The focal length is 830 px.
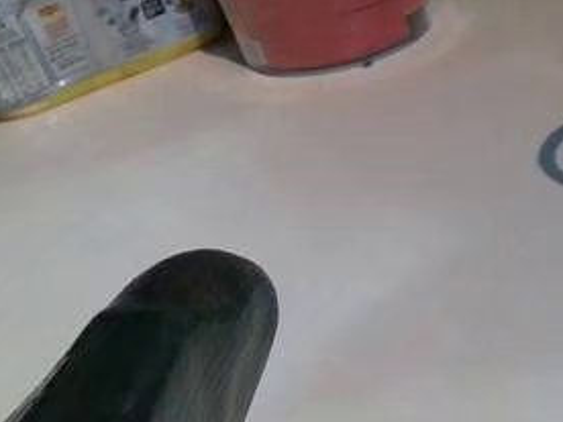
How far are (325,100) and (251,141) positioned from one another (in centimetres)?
4.2

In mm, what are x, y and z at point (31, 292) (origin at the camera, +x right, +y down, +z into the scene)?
(-84, 28, 302)

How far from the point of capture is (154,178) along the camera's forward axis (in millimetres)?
360

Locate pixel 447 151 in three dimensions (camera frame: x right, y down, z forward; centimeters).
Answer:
(6.3, -2.2, 30.9)

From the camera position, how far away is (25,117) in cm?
46.6

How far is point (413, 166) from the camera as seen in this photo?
0.307m

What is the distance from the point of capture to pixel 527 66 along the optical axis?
358mm

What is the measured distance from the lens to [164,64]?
0.484m

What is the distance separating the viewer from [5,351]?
0.274 metres

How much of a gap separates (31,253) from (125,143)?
0.088 m

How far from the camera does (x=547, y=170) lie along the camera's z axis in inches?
10.89

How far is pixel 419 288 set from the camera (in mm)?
240

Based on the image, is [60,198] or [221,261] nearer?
[221,261]

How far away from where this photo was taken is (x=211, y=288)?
91 mm

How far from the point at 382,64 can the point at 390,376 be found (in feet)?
0.741

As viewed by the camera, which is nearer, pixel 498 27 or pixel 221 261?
pixel 221 261

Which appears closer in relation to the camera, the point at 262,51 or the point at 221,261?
the point at 221,261

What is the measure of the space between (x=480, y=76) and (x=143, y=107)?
0.566 ft

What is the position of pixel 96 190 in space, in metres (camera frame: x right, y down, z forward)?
(-0.075, -0.008, 0.362)

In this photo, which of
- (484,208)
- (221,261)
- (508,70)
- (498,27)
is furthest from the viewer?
(498,27)

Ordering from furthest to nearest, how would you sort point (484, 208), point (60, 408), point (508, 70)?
point (508, 70), point (484, 208), point (60, 408)

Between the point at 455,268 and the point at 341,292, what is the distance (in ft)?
0.115

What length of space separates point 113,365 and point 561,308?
0.541ft
